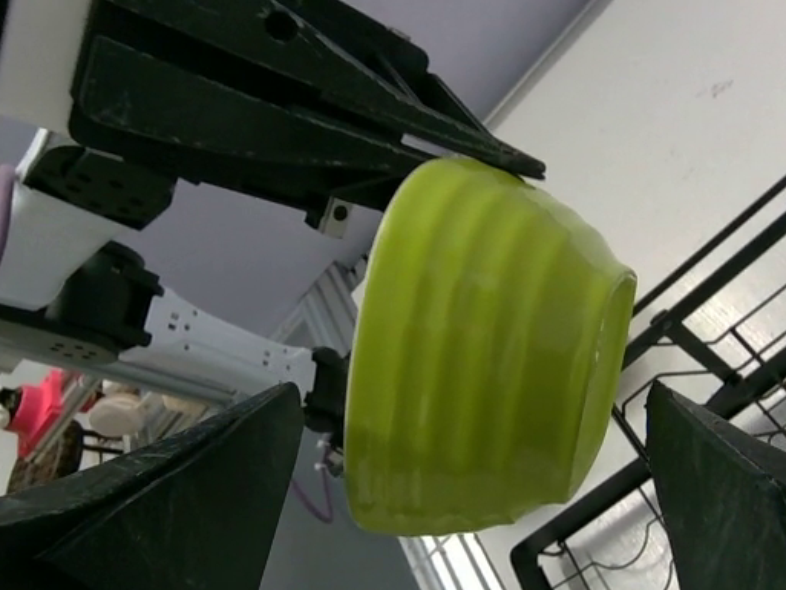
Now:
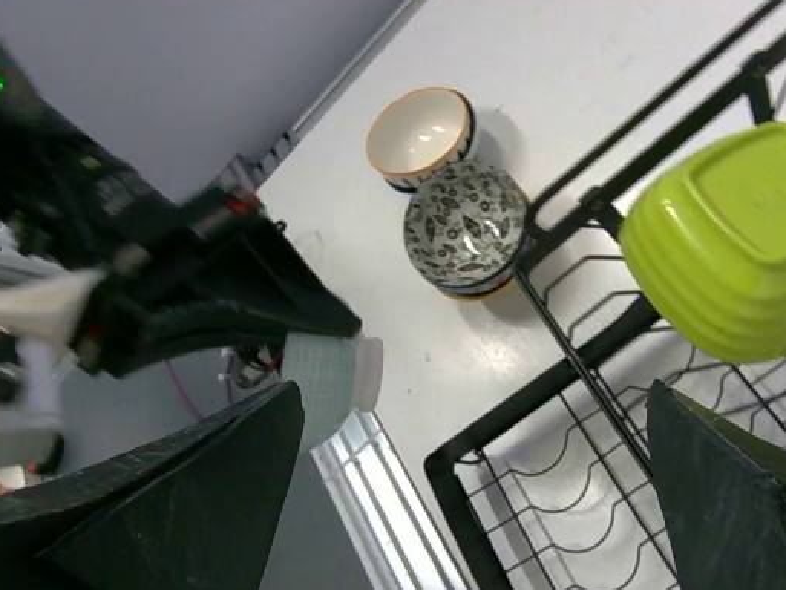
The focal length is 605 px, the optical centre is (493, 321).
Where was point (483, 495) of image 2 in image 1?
[566, 588]
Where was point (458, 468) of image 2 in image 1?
[542, 559]
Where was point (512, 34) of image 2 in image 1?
[581, 150]
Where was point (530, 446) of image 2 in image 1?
[610, 534]
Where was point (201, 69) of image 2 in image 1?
hidden
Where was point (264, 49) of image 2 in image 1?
hidden
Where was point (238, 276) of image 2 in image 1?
hidden
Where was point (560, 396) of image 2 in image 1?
[638, 489]
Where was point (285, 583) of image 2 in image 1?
out of view
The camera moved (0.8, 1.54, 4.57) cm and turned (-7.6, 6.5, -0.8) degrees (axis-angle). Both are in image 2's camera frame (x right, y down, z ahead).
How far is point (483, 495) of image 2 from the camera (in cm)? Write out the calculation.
Match in image 1: (566, 588)
Lens distortion: small
With the camera's turn undone = (566, 588) rotated by (7.6, -6.5, 0.8) degrees = (492, 496)
Parallax in x = 492 - 483 = 9 px, too small to triangulate
Depth by eye ≈ 52.7 cm
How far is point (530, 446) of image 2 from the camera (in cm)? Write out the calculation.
Match in image 1: (610, 534)
Lens distortion: small
With the camera's turn undone = (610, 534) rotated by (7.6, -6.5, 0.8) degrees = (535, 446)
Parallax in x = 535 - 530 = 5 px, too small to triangulate
Depth by eye ≈ 52.2 cm
